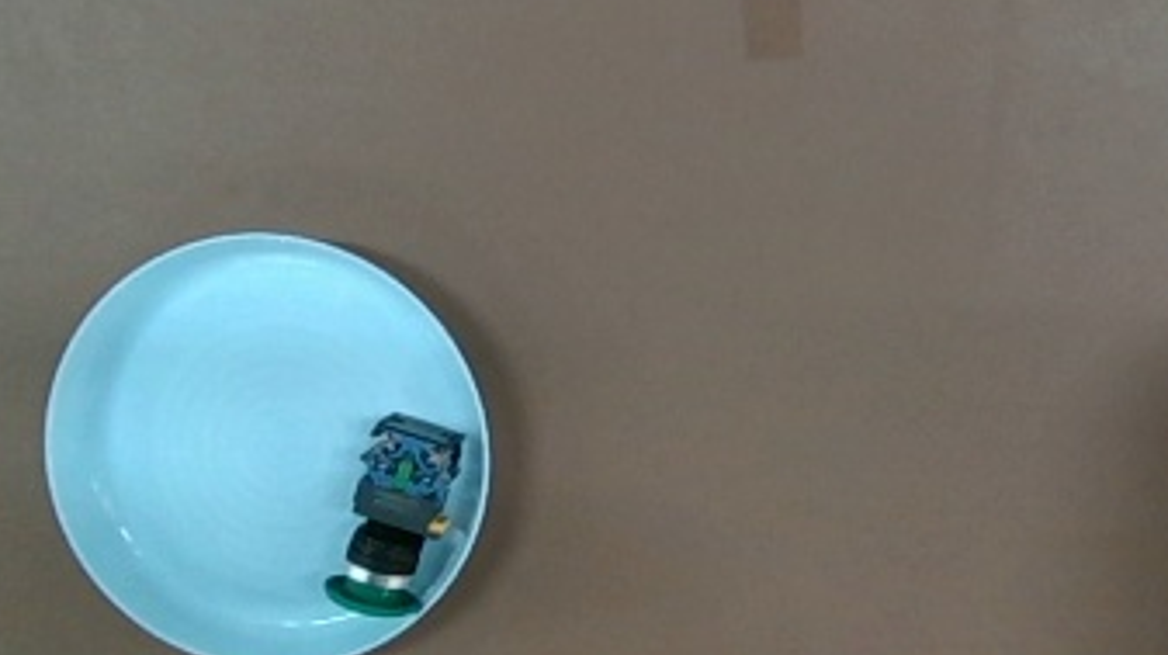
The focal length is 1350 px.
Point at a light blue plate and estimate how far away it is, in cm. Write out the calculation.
Pixel: (227, 382)
Edges: (46, 452), (486, 452)
Apparent size = 486 − 46 = 440 px
Physical size ≈ 18.4 cm
Distance = focal length × physical size ÷ apparent size = 1350 × 18.4 ÷ 440 = 56.5 cm
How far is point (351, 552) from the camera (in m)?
0.548
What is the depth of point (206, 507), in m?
0.575
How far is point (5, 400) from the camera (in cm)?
57.2
